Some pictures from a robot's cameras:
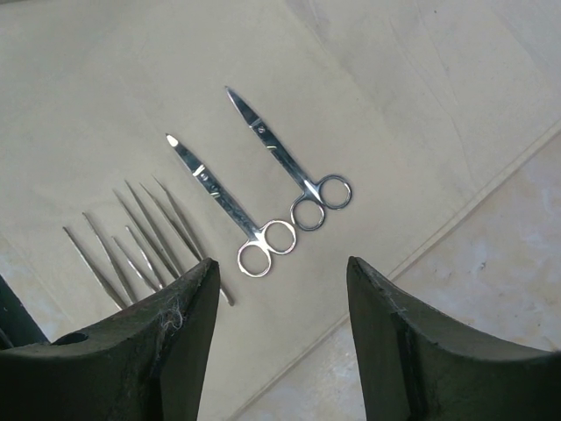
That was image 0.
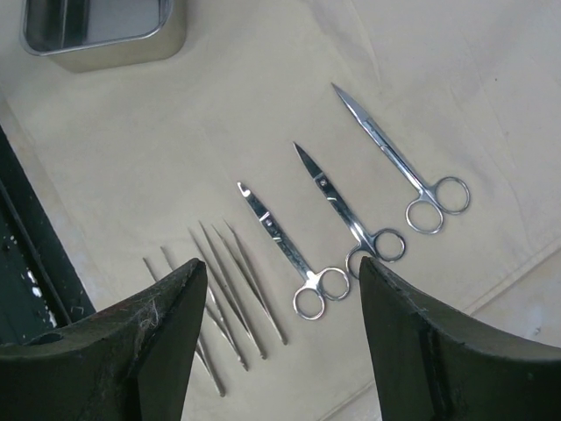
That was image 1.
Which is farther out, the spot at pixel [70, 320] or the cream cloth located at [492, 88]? spot at pixel [70, 320]
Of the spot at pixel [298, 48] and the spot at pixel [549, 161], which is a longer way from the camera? spot at pixel [298, 48]
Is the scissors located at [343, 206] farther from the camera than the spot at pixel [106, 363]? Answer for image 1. yes
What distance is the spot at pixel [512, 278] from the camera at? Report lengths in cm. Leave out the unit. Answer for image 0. 28.3
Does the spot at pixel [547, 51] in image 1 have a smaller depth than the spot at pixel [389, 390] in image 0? no
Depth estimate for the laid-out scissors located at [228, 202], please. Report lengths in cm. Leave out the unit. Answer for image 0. 30.2
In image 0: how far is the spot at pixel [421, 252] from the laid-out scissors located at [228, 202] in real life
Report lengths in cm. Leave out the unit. 15.6
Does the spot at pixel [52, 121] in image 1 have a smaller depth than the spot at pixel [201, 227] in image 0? no
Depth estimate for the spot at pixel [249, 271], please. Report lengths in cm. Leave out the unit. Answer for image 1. 32.9
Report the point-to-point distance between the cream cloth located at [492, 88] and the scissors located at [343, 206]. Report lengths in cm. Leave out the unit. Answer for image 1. 16.2
